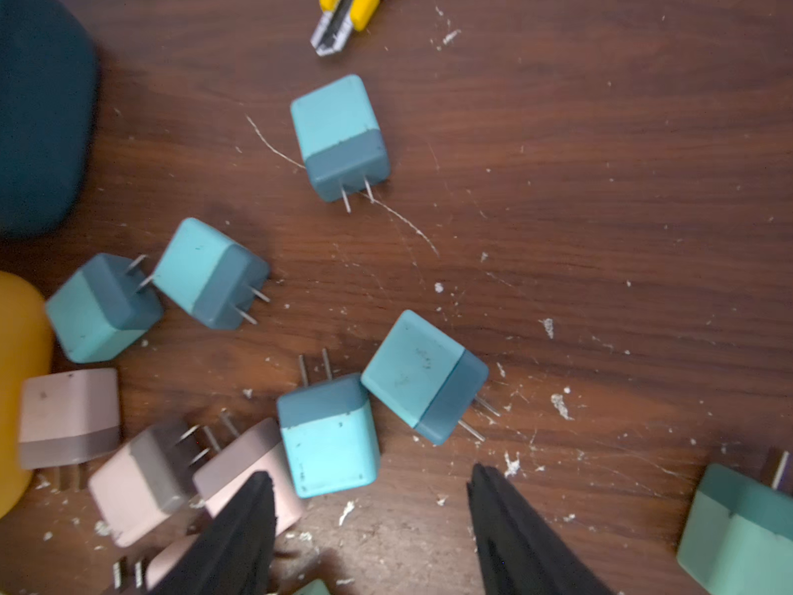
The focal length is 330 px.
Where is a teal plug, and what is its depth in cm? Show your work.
Position in the image: (329, 444)
Endpoints: (280, 431), (371, 412)
Span in pixels = √((371 − 280)² + (431 − 412)²) = 93 px
Physical span ≈ 4.5 cm
Distance = focal length × physical span ÷ span in pixels = 330 × 4.5 ÷ 93 = 16.0 cm
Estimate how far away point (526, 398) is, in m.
0.17
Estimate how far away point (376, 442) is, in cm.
17.4
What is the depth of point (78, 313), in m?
0.19
